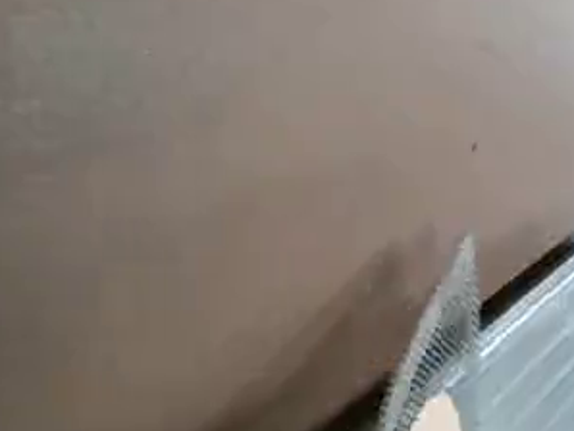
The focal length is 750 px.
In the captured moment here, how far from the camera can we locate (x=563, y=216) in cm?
32.9

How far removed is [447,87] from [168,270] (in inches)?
4.90

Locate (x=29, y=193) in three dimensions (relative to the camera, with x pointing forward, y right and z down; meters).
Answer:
(0.139, -0.044, -0.003)

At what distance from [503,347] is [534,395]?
46 millimetres

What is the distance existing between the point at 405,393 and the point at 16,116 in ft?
0.362

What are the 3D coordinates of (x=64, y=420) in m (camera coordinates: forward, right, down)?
(0.146, -0.041, 0.039)

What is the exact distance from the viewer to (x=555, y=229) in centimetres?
32.5

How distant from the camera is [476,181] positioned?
264 millimetres

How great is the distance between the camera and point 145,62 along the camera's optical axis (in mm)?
156

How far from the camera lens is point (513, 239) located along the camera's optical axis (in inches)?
11.45

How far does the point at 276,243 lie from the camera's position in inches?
7.37

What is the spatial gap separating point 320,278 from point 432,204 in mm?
60

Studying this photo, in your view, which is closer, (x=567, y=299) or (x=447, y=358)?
(x=447, y=358)

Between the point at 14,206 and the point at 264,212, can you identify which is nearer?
the point at 14,206

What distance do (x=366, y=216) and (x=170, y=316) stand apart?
0.073 m

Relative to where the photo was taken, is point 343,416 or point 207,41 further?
point 343,416

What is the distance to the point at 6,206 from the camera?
0.137 meters

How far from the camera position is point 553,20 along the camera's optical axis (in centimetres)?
30.4

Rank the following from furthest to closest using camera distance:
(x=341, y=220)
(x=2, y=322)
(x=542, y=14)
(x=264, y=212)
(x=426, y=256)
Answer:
1. (x=542, y=14)
2. (x=426, y=256)
3. (x=341, y=220)
4. (x=264, y=212)
5. (x=2, y=322)

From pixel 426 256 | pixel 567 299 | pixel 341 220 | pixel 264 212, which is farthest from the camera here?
pixel 567 299

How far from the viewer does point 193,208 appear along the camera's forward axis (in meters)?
0.167

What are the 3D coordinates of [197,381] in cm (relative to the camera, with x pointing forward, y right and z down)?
(17.0, -2.0, 3.7)

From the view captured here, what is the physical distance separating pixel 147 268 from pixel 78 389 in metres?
0.027
